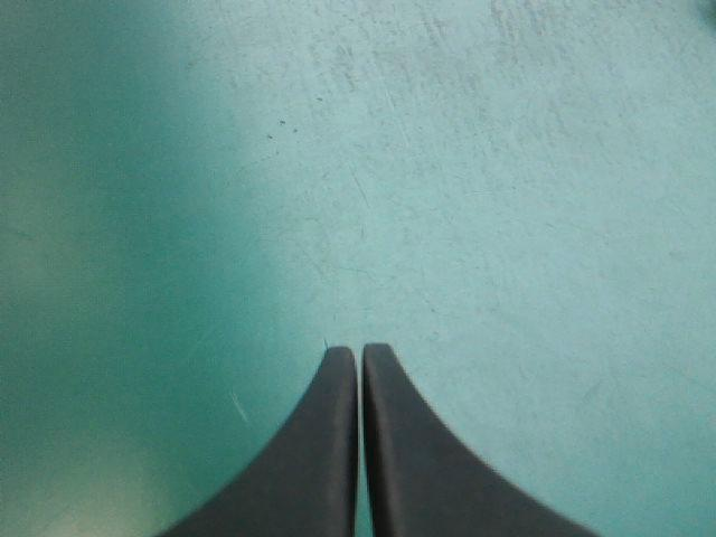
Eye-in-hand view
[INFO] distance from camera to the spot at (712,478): 280 millimeters
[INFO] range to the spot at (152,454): 279 millimeters
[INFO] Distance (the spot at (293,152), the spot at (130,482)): 202 millimeters
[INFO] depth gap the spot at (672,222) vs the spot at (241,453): 52 millimeters
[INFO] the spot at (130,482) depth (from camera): 275 millimeters
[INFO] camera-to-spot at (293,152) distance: 346 millimeters
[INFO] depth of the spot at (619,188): 340 millimeters
